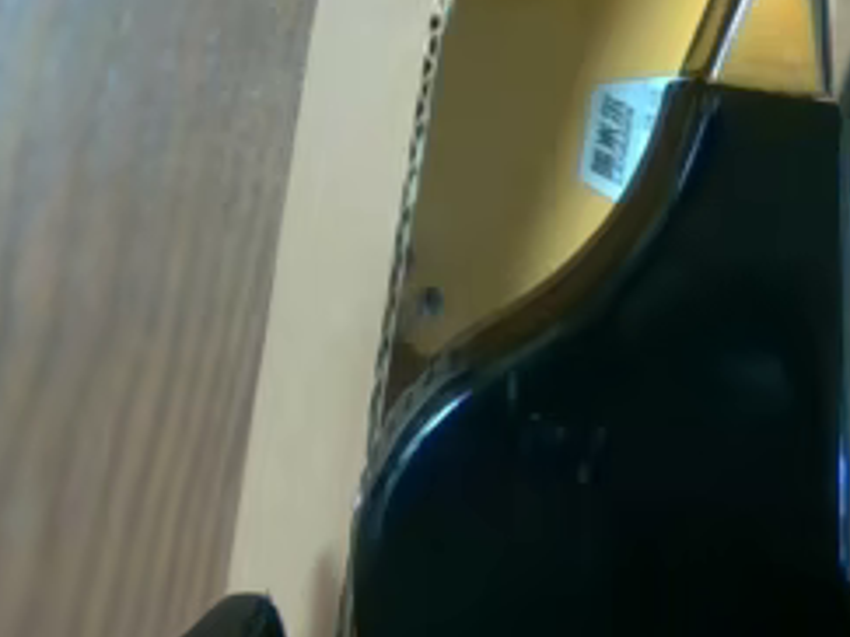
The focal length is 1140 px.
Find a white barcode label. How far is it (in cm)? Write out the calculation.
Position in the image: (620, 103)
Opposite edges: (595, 188), (632, 83)
Size in the image = sqrt((632 - 595)**2 + (188 - 83)**2) = 111 px
Actual size ~ 1.9 cm
Distance = focal length * actual size / size in the image = 1140 * 1.9 / 111 = 19.5 cm
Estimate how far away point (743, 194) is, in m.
0.08
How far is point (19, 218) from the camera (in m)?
0.18
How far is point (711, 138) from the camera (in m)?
0.08
